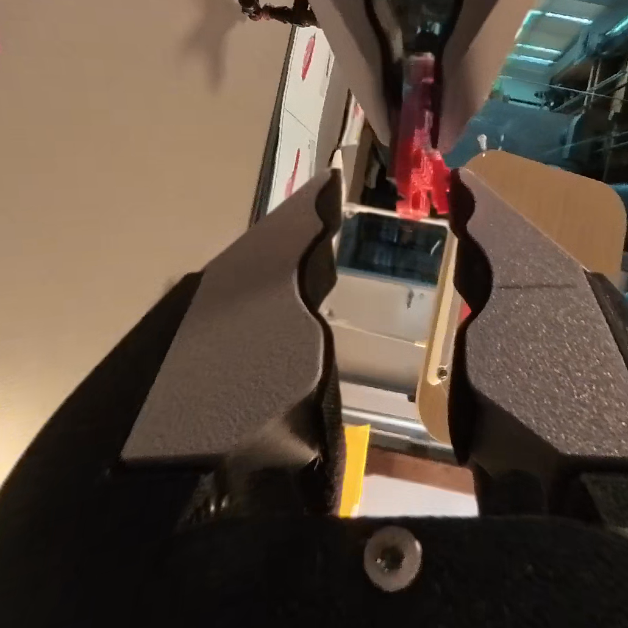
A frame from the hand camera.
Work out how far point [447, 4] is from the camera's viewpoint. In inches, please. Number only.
132.2
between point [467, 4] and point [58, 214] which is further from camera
point [58, 214]
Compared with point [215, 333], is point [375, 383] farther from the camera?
Yes
